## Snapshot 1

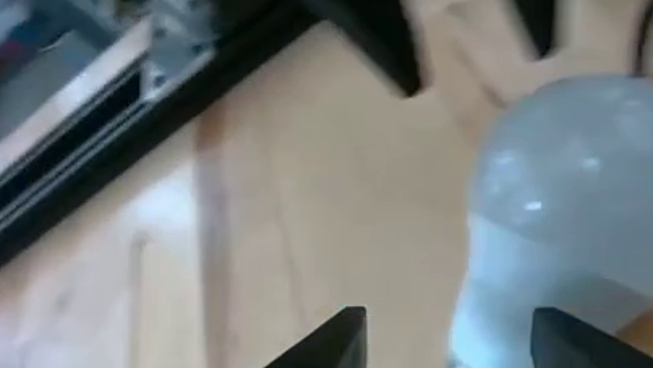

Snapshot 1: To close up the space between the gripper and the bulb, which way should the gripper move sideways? Right
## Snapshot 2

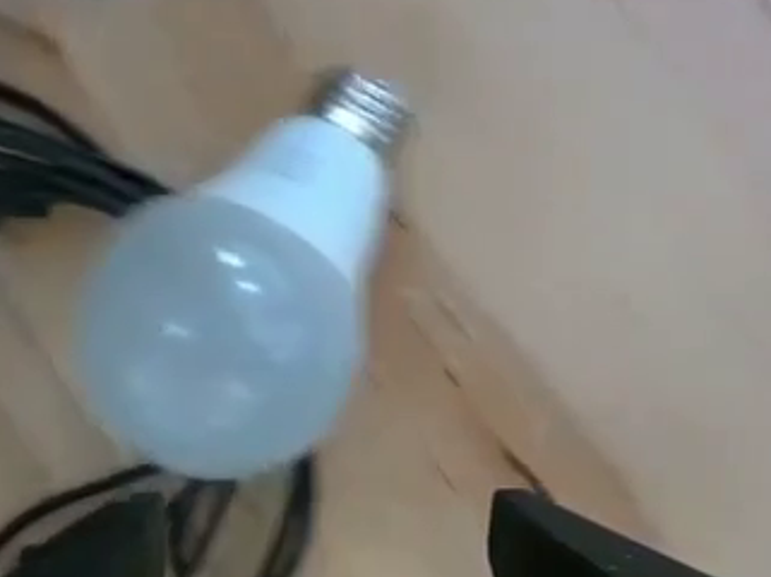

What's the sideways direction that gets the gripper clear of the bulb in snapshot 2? Right
